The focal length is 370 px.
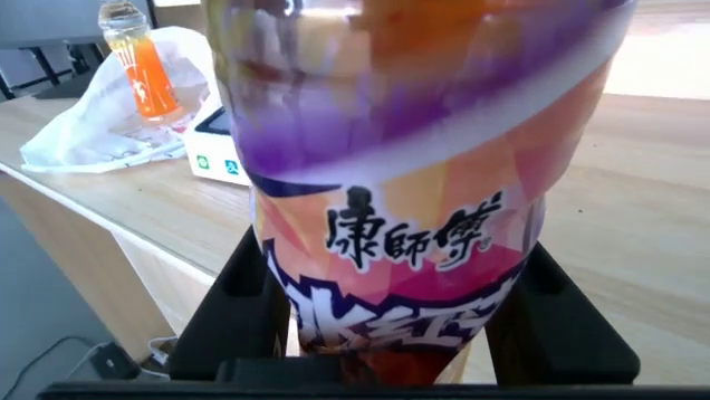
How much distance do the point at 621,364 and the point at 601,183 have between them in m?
0.347

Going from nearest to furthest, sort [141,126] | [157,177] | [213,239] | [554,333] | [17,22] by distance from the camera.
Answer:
1. [554,333]
2. [213,239]
3. [157,177]
4. [141,126]
5. [17,22]

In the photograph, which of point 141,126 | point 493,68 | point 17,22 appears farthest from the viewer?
point 17,22

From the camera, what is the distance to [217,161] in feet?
1.390

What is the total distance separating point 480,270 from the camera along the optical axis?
6.8cm

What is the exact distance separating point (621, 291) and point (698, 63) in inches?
14.22

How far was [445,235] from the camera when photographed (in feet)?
0.206

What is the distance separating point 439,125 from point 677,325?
28.2cm

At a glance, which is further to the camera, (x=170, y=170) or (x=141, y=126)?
(x=141, y=126)

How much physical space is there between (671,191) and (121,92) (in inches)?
31.29

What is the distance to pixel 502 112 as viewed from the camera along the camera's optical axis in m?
0.053

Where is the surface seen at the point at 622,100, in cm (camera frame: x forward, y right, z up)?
(47.6, 35.3, 13.2)

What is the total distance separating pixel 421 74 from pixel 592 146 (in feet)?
1.441

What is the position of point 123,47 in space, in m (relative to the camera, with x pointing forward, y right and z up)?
(0.571, -0.367, 0.242)

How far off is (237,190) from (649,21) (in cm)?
53.3

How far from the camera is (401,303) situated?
7.0 centimetres

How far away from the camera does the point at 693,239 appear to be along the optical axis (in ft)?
0.934

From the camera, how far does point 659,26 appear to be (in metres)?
0.431

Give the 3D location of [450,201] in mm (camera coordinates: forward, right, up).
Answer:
(59, 16, 0)

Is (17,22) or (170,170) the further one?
(17,22)

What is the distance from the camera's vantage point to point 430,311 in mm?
71

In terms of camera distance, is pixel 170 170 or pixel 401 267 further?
pixel 170 170

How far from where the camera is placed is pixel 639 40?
0.448 metres
